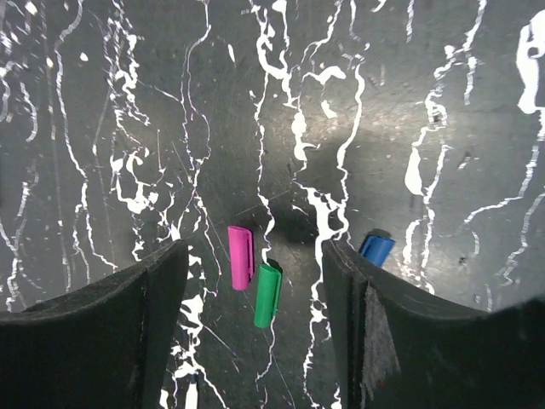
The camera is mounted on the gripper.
how far away is the magenta cap @ (240, 256) from the camera in this shot
I need it in centimetres. Roughly is fine. Don't use digits.

Twenty-two centimetres.

Find the distance between the blue cap @ (375, 247) and the camera. I need it in centimetres. Roughly is fine. Don't use digits.

Twenty centimetres.

If I'm looking through this camera, how far away is the green cap @ (267, 296) (centimetres)? Roughly is fine. Don't use digits.

Twenty-two centimetres.

distance from the blue cap @ (375, 247) to the green cap @ (267, 296) (centimetres)? Roughly is fine. Don't use digits.

Seven centimetres.

Can you tell how far the spot at pixel (426, 394) is from the camera (centimetres)? Roughly is fine. Don't use digits.

Six centimetres.

